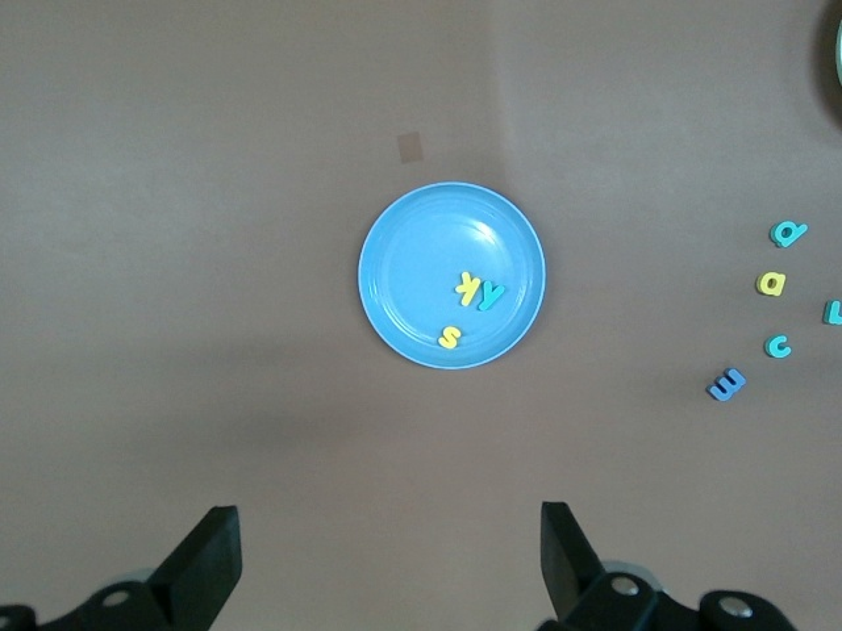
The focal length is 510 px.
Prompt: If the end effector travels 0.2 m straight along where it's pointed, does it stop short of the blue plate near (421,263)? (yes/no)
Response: yes

